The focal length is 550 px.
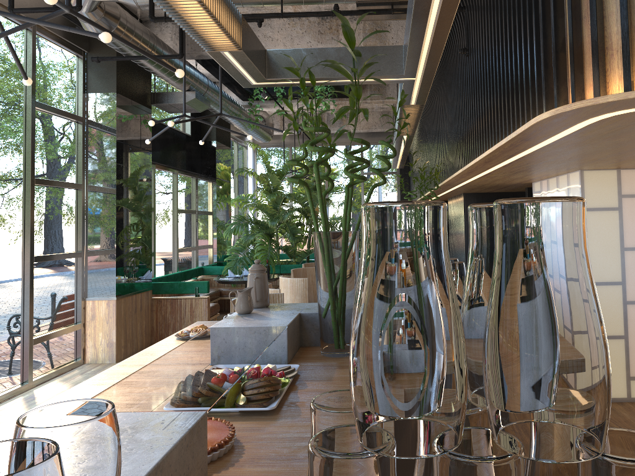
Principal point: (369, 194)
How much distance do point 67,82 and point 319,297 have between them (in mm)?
5642

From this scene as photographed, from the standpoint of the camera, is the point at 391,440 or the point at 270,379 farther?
the point at 270,379

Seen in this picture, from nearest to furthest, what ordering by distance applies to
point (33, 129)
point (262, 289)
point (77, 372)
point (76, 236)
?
point (262, 289), point (33, 129), point (77, 372), point (76, 236)

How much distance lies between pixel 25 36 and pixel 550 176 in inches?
221

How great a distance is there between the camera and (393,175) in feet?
48.8

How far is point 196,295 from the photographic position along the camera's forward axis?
7647mm

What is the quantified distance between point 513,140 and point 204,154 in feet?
28.7

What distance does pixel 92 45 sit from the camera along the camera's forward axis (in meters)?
6.80

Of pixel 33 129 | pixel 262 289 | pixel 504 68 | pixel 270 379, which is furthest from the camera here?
pixel 33 129

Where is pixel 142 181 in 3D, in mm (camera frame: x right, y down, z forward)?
(-3072, -171, 7427)

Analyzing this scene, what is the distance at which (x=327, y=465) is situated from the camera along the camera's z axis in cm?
45

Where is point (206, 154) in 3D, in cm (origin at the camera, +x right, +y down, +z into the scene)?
(-318, -77, 1074)

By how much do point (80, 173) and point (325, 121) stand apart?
26.2 ft

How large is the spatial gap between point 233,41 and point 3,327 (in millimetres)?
4752

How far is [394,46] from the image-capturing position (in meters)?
2.67

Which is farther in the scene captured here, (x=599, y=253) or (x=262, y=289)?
(x=599, y=253)

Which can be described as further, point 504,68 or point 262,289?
point 504,68

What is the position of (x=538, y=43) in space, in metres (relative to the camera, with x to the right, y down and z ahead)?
(0.77, -0.69, 2.53)

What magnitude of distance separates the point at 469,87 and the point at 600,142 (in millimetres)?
1518

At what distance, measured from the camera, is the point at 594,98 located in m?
2.07

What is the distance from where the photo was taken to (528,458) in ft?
1.43

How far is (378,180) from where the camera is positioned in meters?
14.9

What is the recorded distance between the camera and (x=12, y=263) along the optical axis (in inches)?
214
